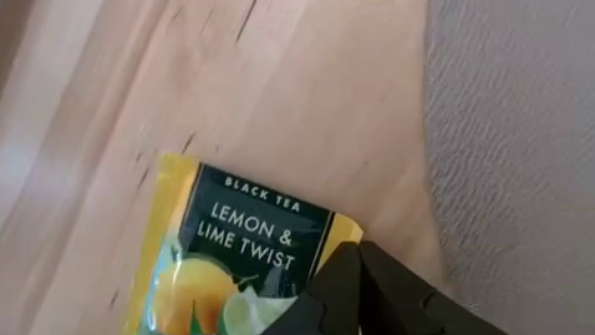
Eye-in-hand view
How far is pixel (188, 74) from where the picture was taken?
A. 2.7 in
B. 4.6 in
B. 4.6 in
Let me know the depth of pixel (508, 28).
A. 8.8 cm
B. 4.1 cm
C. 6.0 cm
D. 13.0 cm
A. 8.8 cm
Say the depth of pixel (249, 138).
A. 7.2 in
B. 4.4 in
B. 4.4 in
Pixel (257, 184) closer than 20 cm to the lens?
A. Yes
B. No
A. Yes
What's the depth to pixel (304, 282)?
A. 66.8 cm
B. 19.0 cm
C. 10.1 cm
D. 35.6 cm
C. 10.1 cm
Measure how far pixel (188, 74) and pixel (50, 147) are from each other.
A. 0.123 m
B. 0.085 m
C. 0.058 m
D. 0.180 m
C. 0.058 m
